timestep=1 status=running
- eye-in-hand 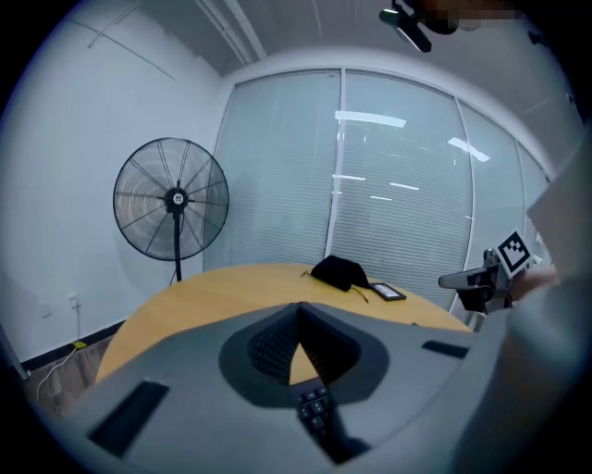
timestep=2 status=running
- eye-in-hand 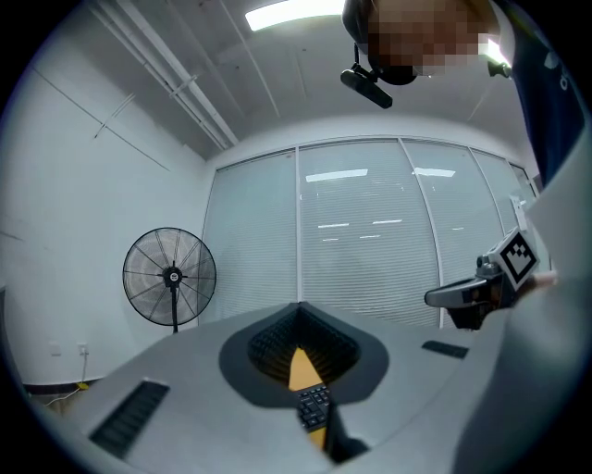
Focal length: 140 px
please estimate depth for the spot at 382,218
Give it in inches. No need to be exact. From where the picture was taken, the spot at 382,218 is about 38 inches away.
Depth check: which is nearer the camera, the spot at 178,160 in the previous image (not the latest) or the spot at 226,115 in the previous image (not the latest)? Of the two, the spot at 178,160 in the previous image (not the latest) and the spot at 226,115 in the previous image (not the latest), the one nearest the camera is the spot at 178,160 in the previous image (not the latest).
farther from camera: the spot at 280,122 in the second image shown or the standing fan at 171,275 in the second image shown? Of the spot at 280,122 in the second image shown and the standing fan at 171,275 in the second image shown, the one farther from the camera is the spot at 280,122 in the second image shown.
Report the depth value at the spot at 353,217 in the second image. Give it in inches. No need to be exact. In camera coordinates, the spot at 353,217 in the second image has a depth of 41 inches.
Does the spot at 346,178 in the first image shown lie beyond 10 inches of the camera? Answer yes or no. Yes
